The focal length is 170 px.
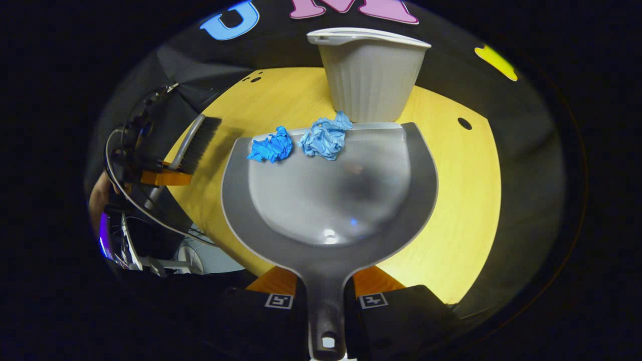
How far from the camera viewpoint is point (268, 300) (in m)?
0.060

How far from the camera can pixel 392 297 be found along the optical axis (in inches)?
2.29

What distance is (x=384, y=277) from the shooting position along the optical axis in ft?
0.284

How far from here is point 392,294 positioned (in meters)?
0.061

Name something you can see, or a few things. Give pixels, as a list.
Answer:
- grey dustpan [331,210]
- white ribbed garbage bin [368,80]

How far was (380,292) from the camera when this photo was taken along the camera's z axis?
70 mm
